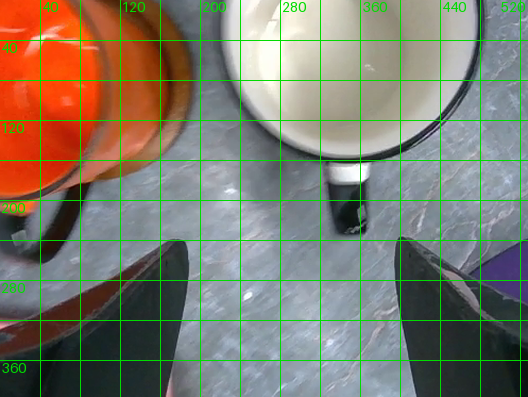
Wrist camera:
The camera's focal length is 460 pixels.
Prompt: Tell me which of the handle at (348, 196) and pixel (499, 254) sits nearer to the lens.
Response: Measured from the camera, the closer of the handle at (348, 196) and pixel (499, 254) is the handle at (348, 196).

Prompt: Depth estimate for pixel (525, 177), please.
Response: In camera coordinates, pixel (525, 177) has a depth of 9.9 inches.

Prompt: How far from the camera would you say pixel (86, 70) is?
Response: The image puts pixel (86, 70) at a depth of 9.8 inches.

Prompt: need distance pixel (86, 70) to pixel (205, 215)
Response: The 3D distance between pixel (86, 70) and pixel (205, 215) comes to 4.0 inches.

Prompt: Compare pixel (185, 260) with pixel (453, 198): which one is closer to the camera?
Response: When pixel (185, 260) and pixel (453, 198) are compared by distance to the camera, the closer is pixel (185, 260).

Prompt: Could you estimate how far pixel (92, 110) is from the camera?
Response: Pixel (92, 110) sits 9.9 inches from the camera.

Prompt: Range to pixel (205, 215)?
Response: Relative to the camera, pixel (205, 215) sits at a depth of 10.8 inches.

